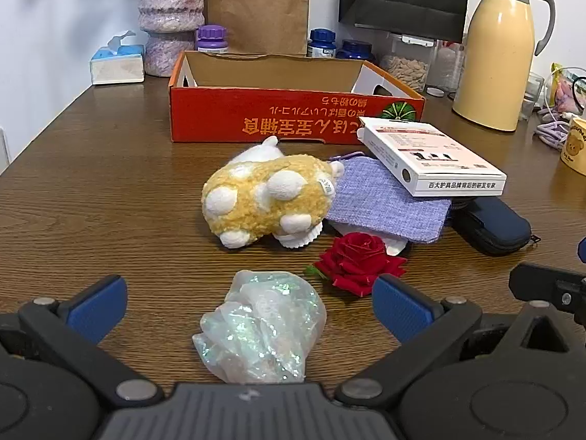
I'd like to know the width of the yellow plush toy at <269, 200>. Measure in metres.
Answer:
0.086 metres.
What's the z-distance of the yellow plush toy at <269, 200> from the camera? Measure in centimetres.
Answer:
25.9 centimetres.
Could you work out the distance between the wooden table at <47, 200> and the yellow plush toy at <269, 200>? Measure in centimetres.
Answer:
22.2 centimetres.
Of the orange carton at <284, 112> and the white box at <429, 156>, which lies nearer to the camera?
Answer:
The white box.
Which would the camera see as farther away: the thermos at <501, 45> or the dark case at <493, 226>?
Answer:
The thermos.
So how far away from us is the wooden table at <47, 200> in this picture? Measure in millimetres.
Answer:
335 millimetres.
